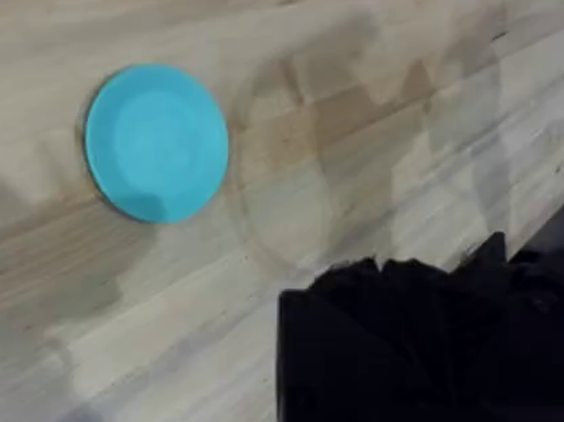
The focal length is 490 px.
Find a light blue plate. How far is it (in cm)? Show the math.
Position in the image: (155, 123)
Endpoints: (156, 65), (156, 221)
Apparent size = 221 - 65 = 156 px
Physical size: about 11.2 cm
Distance = focal length * physical size / apparent size = 490 * 11.2 / 156 = 35.2 cm
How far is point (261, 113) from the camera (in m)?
0.427
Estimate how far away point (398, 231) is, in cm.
58.2
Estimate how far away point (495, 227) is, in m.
0.753
